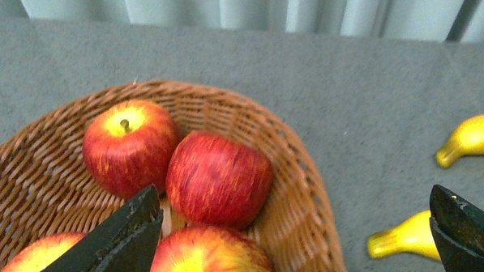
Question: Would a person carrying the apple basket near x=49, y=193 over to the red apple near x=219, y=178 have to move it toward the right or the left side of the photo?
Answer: right

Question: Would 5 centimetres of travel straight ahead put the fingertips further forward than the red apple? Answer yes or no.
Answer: no

